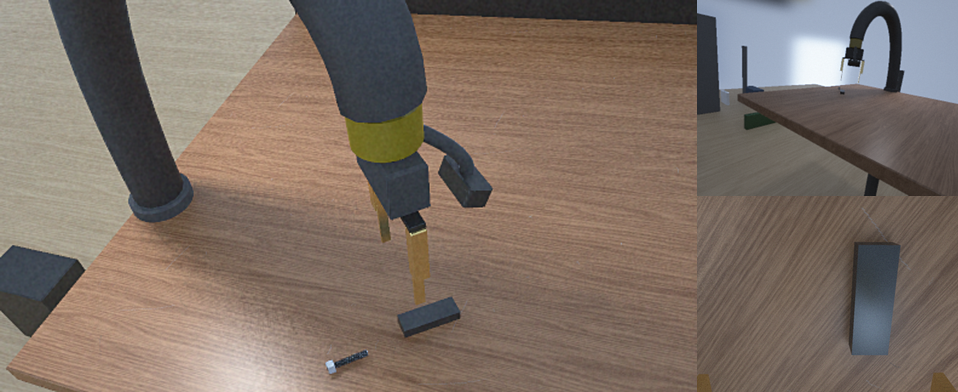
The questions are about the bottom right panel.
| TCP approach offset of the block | 0.05 m. |
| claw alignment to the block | Right by 0.03 m; up by 0.02 m. |
